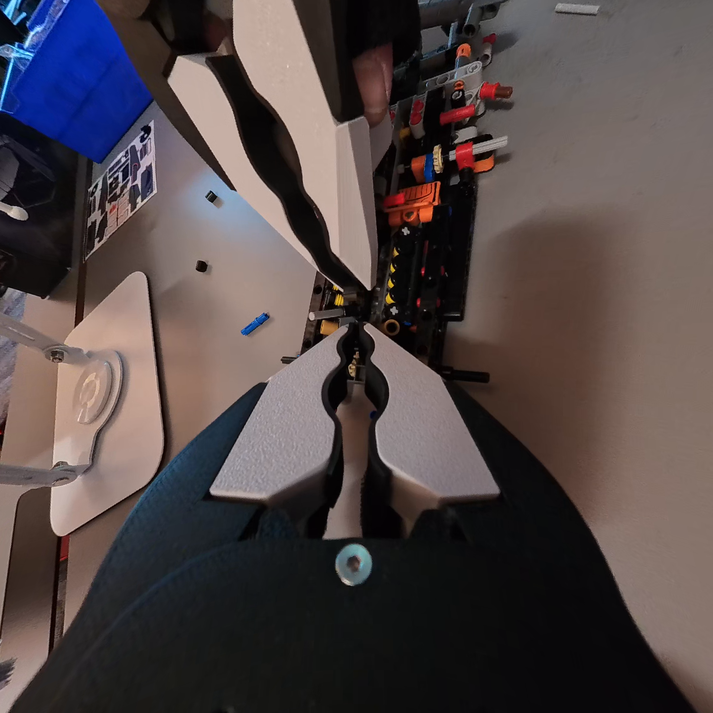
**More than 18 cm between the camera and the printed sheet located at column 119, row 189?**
yep

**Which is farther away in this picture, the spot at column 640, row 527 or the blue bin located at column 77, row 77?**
the blue bin located at column 77, row 77

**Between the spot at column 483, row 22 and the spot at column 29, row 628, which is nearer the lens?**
the spot at column 483, row 22

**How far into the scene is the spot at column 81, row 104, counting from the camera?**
39.8 cm

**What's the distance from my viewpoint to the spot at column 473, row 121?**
18.0 cm

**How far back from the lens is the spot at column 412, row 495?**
6.6 cm

